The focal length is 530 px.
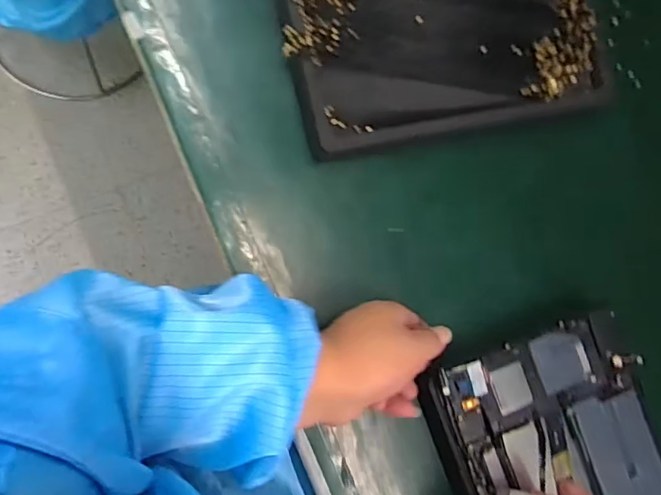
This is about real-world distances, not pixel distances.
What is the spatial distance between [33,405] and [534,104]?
414mm

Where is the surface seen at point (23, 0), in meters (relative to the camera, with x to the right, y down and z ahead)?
(-0.476, -0.380, 0.788)

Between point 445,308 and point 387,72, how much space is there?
185mm

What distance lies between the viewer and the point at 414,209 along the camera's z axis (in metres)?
0.422

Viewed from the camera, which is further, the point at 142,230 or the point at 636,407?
the point at 142,230

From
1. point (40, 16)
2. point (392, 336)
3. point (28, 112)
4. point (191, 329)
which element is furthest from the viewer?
point (28, 112)

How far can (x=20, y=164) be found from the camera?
1.021 metres

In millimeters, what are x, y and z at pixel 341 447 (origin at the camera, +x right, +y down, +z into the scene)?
(7, 144, 370)

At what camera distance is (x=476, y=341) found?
0.391 m

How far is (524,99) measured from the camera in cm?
44.8

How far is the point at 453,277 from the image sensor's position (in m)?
0.416

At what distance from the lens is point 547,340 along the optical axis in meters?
0.403

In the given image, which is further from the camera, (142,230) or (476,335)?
(142,230)

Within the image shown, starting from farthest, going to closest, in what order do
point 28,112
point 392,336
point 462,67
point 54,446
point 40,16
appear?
1. point 28,112
2. point 40,16
3. point 462,67
4. point 392,336
5. point 54,446

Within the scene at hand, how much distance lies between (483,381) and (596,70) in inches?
10.48

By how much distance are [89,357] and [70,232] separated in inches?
36.97

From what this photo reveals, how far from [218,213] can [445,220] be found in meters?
0.178

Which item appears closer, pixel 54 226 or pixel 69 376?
pixel 69 376

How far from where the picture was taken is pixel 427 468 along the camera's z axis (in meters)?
0.385

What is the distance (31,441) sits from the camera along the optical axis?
0.173 meters

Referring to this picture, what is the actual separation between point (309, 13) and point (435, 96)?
0.115 meters

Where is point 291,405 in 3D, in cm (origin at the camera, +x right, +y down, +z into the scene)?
(-2.1, 8.3, 26.8)

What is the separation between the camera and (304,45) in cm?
38.7
